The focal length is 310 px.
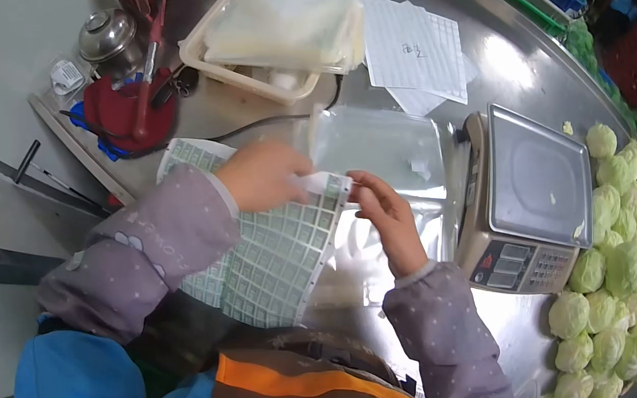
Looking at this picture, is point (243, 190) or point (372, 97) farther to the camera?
point (372, 97)

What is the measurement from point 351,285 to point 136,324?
13.71 inches

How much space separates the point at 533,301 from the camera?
1.842 feet

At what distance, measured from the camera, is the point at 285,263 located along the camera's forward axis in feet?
1.347

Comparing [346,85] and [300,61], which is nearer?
[300,61]

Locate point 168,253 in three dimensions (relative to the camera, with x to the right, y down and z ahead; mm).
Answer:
(-122, 47, 234)

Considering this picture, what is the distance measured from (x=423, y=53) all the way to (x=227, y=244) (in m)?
0.640

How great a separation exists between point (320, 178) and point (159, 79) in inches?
16.49

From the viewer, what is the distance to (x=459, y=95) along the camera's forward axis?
0.647 metres

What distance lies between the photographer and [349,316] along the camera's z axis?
0.506 meters

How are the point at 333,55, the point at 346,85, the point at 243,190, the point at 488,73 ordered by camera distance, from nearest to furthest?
the point at 243,190
the point at 333,55
the point at 346,85
the point at 488,73

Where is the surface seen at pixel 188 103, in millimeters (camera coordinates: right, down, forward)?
(-264, -193, 578)

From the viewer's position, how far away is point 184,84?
56.2 cm

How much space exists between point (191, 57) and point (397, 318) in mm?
544

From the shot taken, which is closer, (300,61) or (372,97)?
(300,61)

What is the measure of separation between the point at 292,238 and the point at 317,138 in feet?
0.718

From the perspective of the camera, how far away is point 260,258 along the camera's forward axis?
1.392ft

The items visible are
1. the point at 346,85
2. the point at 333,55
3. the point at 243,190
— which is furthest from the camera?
the point at 346,85

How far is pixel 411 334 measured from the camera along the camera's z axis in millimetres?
319

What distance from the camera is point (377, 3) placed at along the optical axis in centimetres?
68.8

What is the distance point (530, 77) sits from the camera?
71.1 cm

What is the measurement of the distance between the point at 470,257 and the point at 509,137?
0.757ft

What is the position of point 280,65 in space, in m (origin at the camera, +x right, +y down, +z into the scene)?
(-0.063, -0.229, 0.502)
